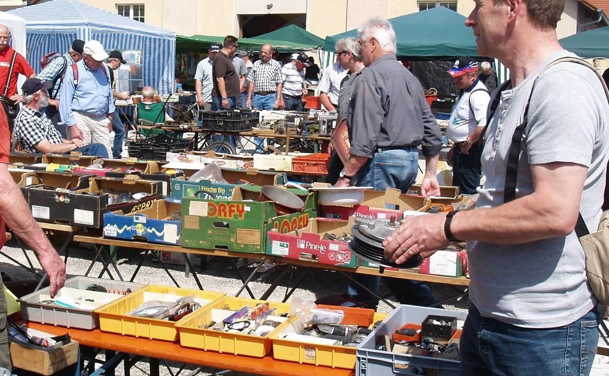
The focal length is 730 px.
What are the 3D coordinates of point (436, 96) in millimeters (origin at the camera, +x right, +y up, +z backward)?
(3452, 2408, -19284)

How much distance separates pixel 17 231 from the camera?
287cm

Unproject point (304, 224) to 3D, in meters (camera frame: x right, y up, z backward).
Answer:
(0.00, -0.25, -4.99)

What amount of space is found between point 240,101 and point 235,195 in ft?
28.3

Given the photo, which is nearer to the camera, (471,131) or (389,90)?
(389,90)

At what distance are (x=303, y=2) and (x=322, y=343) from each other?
76.4ft

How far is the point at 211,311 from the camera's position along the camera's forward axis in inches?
143

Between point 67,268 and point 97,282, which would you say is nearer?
point 97,282

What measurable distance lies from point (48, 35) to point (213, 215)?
13312 millimetres

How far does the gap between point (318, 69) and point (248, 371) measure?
21.7m

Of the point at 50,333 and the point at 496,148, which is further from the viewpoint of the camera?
the point at 50,333

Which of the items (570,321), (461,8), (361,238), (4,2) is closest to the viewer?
(570,321)

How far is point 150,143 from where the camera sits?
9347mm

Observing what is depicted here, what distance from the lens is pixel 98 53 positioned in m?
8.48

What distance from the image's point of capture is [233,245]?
4.55 meters

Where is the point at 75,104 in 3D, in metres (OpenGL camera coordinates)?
(-2.73, 1.00, -8.57)

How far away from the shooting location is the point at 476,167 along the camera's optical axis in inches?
282

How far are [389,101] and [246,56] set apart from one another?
15287mm

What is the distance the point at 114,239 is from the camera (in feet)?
16.3

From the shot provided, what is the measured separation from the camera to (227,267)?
24.3 ft

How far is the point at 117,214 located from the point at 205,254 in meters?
0.76

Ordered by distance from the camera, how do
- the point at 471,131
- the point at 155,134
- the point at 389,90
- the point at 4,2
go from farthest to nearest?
the point at 4,2, the point at 155,134, the point at 471,131, the point at 389,90

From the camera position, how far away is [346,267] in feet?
14.3
